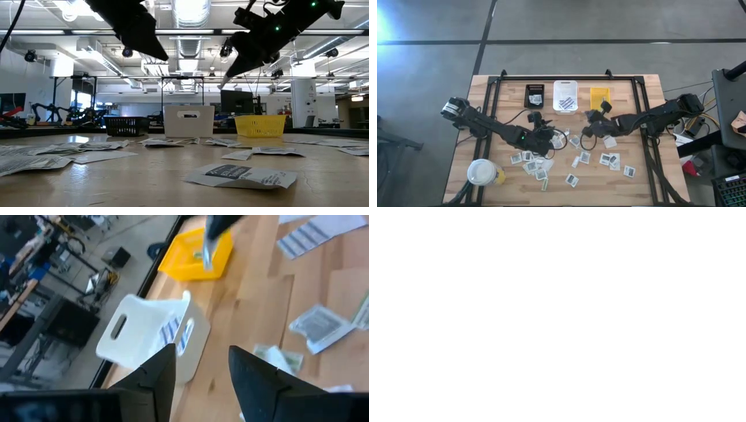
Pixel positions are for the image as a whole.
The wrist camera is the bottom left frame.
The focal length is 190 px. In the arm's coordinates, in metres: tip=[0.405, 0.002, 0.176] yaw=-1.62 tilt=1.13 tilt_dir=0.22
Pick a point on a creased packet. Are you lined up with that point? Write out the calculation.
Creased packet: pixel (320, 327)
Going straight down, the gripper lands at: (265, 415)
Error right in the image ≈ 0.093 m
Error up in the image ≈ 0.086 m
Image right, in the arm's axes = (cos(yaw), sin(yaw)) = (cos(-1.62), sin(-1.62)) = (-0.049, -0.999)
Image up, in the arm's axes = (-sin(yaw), cos(yaw)) = (0.999, -0.049)
Move = error right × image right + error up × image up = 0.093 × (-0.049, -0.999) + 0.086 × (0.999, -0.049) = (0.081, -0.097) m
New position = tip + move = (0.405, 0.002) + (0.081, -0.097) = (0.486, -0.095) m
Distance to move = √(0.081² + (-0.097)²) = 0.126 m
Lined up (within 0.02 m)? 0.126 ≥ 0.02, so no
